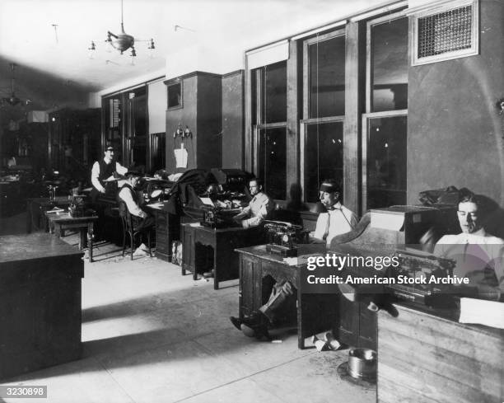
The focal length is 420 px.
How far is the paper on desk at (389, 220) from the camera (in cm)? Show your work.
Opposite edges: (370, 219), (404, 222)
Real size: about 24.8 cm
Size in pixels = sqrt((404 - 370)^2 + (222 - 219)^2) = 34 px
Distance from the camera = focal length * real size / size in pixels = 420 * 24.8 / 34 = 306.4 cm
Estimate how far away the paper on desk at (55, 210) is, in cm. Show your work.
Opposite edges: (46, 210), (64, 210)
Real size: about 30.4 cm
Size in pixels = 64 - 46 = 18 px
Distance from the camera = focal length * real size / size in pixels = 420 * 30.4 / 18 = 709.3 cm
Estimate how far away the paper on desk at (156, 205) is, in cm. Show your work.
Opposite edges: (146, 205), (164, 205)
Real size: about 28.2 cm
Size in pixels = 164 - 146 = 18 px
Distance from the camera = focal length * real size / size in pixels = 420 * 28.2 / 18 = 658.0 cm
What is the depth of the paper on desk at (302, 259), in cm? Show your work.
Opposite edges: (282, 260), (321, 254)
Real size: about 33.6 cm
Size in pixels = sqrt((321 - 282)^2 + (260 - 254)^2) = 39 px
Distance from the camera = focal length * real size / size in pixels = 420 * 33.6 / 39 = 361.8 cm
